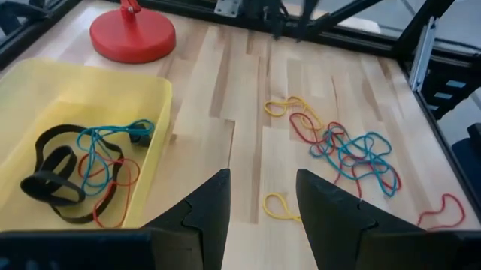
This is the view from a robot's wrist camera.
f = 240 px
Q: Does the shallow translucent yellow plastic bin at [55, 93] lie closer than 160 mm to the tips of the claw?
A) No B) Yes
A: A
